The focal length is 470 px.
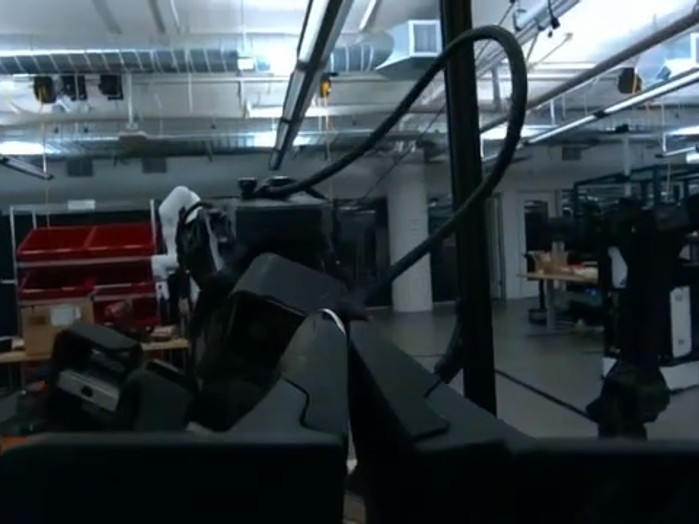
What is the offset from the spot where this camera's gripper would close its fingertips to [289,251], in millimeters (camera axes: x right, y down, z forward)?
(-36, -26, 159)

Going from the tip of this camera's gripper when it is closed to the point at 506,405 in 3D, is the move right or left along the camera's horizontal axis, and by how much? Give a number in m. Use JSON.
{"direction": "right", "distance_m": 1.130}

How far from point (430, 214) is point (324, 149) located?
1456 mm

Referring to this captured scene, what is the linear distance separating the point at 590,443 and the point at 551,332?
581.2 centimetres

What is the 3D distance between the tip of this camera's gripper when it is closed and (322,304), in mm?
105

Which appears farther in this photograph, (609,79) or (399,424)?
(609,79)

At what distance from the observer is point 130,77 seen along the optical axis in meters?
4.31

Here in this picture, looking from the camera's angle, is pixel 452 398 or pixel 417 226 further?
pixel 417 226

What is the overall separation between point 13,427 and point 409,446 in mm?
2909

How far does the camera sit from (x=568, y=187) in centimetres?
563.6

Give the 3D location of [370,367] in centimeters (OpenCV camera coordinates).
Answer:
(0.3, 1.8, 8.1)

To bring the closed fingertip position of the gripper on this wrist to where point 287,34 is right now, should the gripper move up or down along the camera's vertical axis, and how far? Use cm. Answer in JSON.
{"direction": "up", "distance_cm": 199.8}

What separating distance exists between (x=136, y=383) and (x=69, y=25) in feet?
14.76

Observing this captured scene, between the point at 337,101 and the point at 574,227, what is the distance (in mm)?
2932

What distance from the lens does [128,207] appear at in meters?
4.65

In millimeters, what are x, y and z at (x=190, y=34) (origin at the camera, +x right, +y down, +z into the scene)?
(-1352, -1928, 3881)

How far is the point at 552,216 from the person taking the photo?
18.214 ft

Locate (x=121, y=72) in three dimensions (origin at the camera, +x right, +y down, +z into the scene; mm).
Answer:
(-1970, -1642, 3906)

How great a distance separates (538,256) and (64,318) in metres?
4.69

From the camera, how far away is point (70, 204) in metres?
4.52

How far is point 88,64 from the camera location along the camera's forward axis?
379.6 centimetres

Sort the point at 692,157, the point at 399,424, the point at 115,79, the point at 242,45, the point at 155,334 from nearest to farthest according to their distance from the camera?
the point at 399,424
the point at 155,334
the point at 242,45
the point at 115,79
the point at 692,157

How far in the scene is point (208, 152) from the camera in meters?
5.24

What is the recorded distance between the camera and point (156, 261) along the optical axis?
2622mm

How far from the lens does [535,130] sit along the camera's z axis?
550.1 centimetres

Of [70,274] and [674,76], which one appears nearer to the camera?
[70,274]

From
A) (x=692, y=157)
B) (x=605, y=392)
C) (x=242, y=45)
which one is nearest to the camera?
(x=605, y=392)
